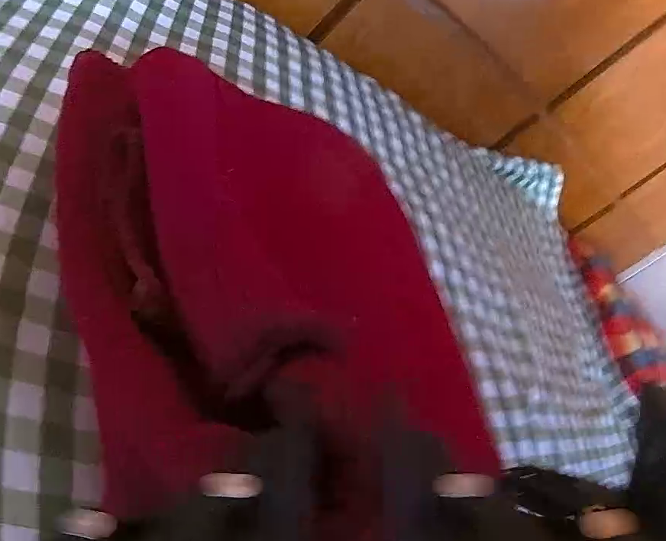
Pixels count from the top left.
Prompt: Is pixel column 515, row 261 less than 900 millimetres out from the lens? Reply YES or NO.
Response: YES.

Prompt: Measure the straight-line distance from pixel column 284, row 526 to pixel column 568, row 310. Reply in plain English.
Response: Approximately 734 millimetres.

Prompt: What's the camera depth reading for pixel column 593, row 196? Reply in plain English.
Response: Roughly 953 millimetres.

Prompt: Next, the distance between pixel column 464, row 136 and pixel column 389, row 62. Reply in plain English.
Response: Roughly 215 millimetres.

